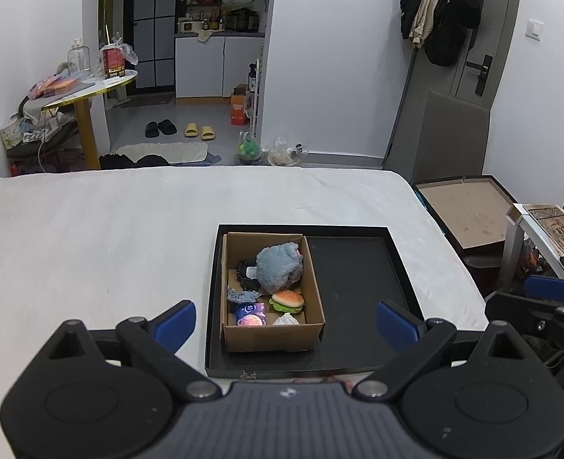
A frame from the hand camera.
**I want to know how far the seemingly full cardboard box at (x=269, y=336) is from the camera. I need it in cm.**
37.8

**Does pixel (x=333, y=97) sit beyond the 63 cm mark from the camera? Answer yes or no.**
yes

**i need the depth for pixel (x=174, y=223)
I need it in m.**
0.640

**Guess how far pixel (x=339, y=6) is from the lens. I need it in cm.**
116.5

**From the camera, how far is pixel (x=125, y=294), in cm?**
47.7

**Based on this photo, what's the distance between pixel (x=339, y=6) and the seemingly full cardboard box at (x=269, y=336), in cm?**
153.7

